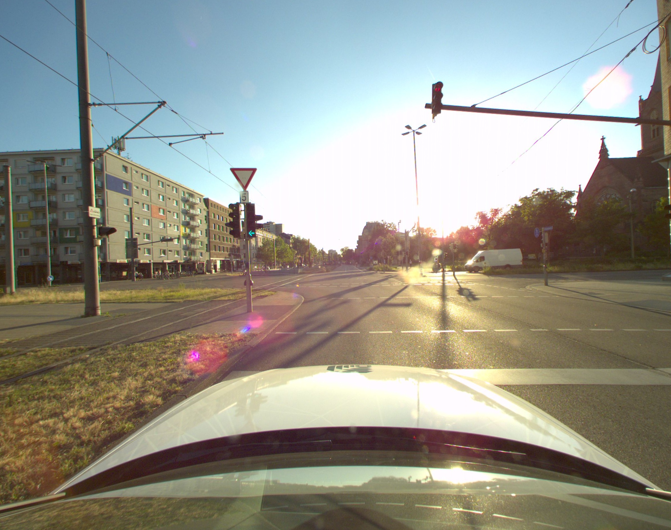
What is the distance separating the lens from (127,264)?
51.7m

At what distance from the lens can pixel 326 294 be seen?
43.3 ft

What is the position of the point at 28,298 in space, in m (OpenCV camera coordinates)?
(-15.42, 1.66, 14.34)

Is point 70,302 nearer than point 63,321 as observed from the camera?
No

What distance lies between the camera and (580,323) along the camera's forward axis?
6257 millimetres

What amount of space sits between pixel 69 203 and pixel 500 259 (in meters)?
64.6

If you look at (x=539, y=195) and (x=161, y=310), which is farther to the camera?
(x=539, y=195)

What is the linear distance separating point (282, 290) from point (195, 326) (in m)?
9.25

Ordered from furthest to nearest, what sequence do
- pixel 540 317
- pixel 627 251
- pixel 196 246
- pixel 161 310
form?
pixel 196 246 → pixel 627 251 → pixel 161 310 → pixel 540 317

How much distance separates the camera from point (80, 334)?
6.85 meters

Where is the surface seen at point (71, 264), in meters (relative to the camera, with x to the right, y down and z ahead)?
(-41.55, -0.11, 44.71)

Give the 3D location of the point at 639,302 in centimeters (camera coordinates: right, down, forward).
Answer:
(1050, 127, 900)

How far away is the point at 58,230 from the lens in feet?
147

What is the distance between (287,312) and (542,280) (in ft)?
63.5

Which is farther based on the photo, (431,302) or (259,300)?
(259,300)

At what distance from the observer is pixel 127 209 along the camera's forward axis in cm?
4881

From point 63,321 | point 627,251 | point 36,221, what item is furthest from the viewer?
point 627,251

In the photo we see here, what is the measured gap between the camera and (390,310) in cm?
854

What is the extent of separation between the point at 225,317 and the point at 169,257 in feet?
198

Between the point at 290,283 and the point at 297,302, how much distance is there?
12029 millimetres

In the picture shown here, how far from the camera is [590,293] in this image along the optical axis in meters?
11.5

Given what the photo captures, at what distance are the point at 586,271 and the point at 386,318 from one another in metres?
28.4

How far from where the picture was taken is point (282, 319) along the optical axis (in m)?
7.51
